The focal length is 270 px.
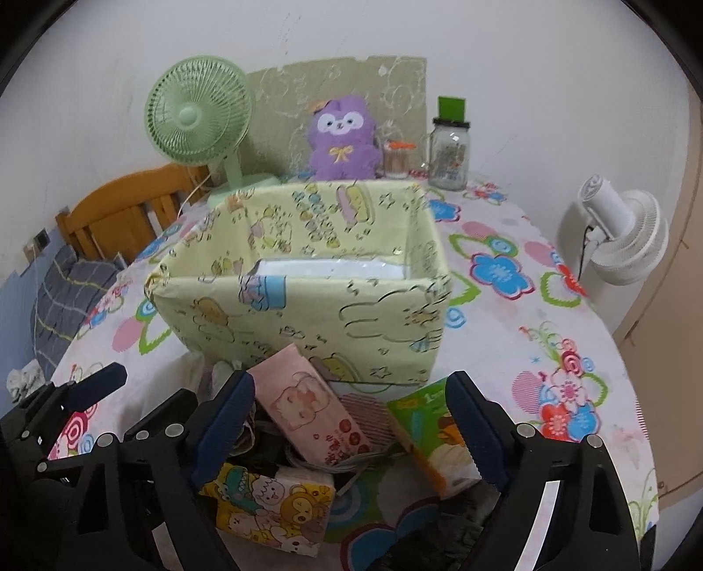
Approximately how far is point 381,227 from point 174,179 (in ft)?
2.151

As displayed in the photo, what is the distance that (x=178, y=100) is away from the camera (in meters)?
0.290

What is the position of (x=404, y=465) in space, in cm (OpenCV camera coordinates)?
(3.5, 10.5, 14.7)

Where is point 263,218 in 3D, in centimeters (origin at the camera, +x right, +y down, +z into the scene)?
(-9.0, -8.8, 26.7)

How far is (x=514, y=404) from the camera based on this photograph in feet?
0.543

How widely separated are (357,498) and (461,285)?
0.725ft

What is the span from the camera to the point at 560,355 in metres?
0.187

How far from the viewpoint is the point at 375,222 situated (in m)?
0.256

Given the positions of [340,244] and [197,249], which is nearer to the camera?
[197,249]

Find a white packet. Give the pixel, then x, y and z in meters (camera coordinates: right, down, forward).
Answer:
[334, 268], at (-0.016, -0.034, 0.279)

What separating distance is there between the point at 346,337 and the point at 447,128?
0.440 m

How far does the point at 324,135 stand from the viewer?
0.450m

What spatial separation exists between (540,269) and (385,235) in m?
0.207

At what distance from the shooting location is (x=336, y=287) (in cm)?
13.1

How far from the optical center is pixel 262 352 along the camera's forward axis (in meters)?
0.179

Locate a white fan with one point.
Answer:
(624, 241)

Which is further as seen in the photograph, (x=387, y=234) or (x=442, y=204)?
(x=442, y=204)

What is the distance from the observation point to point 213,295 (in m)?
0.140

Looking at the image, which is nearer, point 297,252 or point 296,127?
point 297,252
